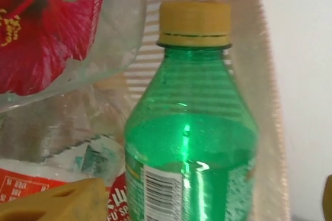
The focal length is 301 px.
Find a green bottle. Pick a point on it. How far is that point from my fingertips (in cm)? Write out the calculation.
Where the fingertips would meet: at (214, 191), depth ≈ 9.3 cm
Green bottle: at (193, 147), depth ≈ 11.8 cm
Forward = object depth - fingertip depth = 11.8 - 9.3 = 2.5 cm
Right of the fingertips ≈ -0.8 cm
Down from the fingertips ≈ -0.8 cm
Total distance = sqrt(forward^2 + right^2 + down^2) = sqrt(2.5^2 + (-0.8)^2 + (-0.8)^2) = 2.7 cm
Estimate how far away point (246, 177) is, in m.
0.13
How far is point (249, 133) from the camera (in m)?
0.13
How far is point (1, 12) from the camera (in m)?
0.07
